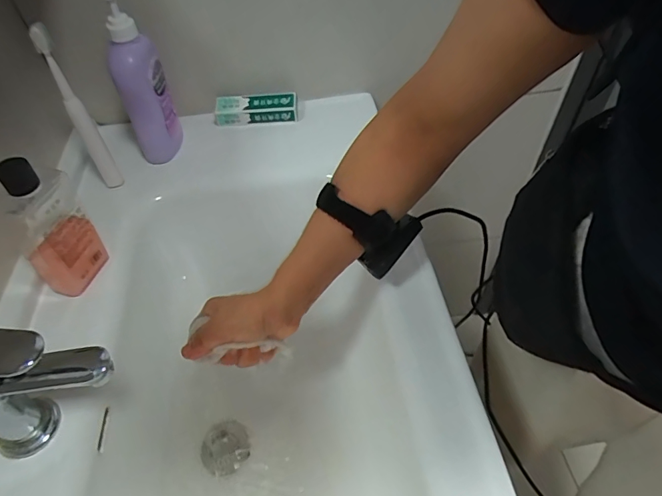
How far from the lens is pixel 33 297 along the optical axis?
1.604ft

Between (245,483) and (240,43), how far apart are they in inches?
22.60

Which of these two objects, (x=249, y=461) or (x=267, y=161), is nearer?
(x=249, y=461)

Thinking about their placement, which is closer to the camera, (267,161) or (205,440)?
(205,440)

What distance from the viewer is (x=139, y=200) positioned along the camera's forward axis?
61.8 centimetres

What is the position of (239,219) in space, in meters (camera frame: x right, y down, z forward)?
(-0.141, -0.044, 0.657)

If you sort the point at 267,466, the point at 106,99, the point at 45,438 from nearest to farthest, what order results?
the point at 45,438, the point at 267,466, the point at 106,99

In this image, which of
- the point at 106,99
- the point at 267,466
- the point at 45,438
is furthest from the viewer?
the point at 106,99

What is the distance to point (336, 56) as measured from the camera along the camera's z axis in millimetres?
743

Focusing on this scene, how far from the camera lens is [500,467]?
387mm

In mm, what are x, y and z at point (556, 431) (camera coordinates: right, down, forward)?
(258, 212, 524)

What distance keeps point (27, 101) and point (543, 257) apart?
647 mm

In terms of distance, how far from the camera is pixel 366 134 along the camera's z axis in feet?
1.260

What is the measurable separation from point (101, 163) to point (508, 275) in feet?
1.818

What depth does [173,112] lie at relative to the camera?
0.658 meters

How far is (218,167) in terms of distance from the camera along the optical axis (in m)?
0.665

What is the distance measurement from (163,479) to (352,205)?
1.274ft

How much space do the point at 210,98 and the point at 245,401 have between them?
479 mm

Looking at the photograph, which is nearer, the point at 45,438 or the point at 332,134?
the point at 45,438

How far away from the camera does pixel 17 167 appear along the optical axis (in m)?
0.403

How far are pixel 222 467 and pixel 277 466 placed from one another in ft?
0.215

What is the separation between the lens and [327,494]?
0.487 m

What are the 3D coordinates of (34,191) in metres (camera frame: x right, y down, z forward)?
(-0.294, -0.057, 0.409)
